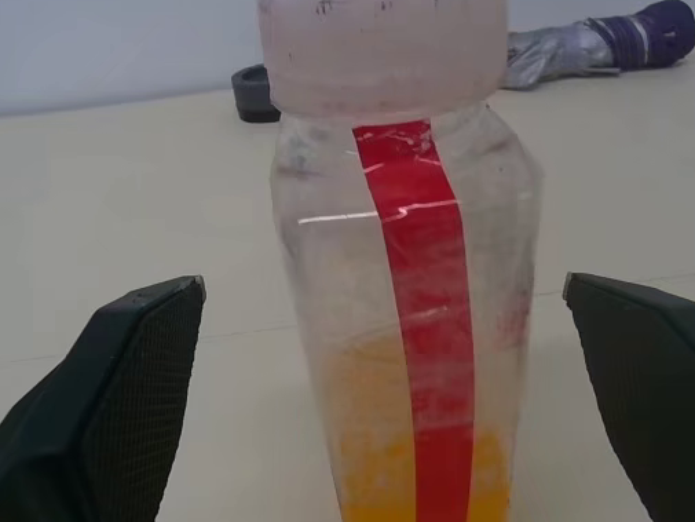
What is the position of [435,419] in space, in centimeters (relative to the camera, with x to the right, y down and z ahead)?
(1.6, 2.8, 9.7)

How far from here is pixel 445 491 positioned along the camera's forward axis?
0.11 meters

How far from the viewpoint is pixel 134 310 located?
0.08 metres

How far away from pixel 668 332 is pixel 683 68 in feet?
1.60

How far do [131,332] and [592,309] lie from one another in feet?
0.24

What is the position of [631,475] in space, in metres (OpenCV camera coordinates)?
(0.043, 0.033, 0.083)

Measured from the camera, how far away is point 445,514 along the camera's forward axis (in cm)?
11.3

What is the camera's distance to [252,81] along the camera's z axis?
1.451 ft

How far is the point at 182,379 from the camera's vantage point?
87 millimetres

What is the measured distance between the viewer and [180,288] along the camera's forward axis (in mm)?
92

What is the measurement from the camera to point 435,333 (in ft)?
0.31

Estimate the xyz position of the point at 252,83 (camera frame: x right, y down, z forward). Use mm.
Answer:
(-77, -145, 441)

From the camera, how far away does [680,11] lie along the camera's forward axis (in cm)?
43.9

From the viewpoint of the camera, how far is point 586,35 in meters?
0.45

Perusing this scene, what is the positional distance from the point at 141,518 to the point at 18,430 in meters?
0.02

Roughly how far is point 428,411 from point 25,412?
0.06 m
